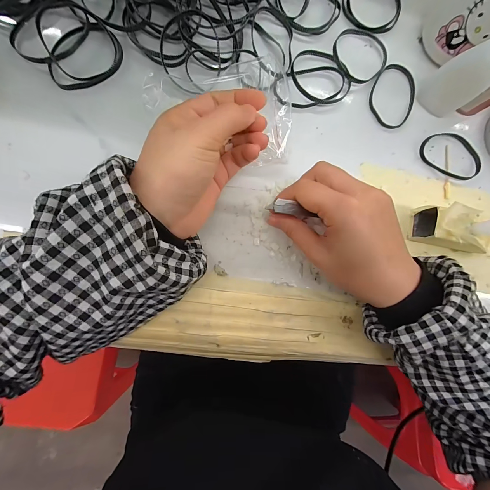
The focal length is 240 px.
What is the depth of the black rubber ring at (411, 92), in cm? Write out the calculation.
Endpoints: (391, 63), (391, 129)
Actual span ≈ 7.0 cm
Span in pixels = 129 − 63 = 66 px
Distance from the camera = focal length × actual span ÷ span in pixels = 240 × 7.0 ÷ 66 = 25.5 cm
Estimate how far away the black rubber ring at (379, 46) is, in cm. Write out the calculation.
Endpoints: (359, 29), (359, 84)
Actual span ≈ 5.7 cm
Span in pixels = 84 − 29 = 55 px
Distance from the camera = focal length × actual span ÷ span in pixels = 240 × 5.7 ÷ 55 = 24.9 cm
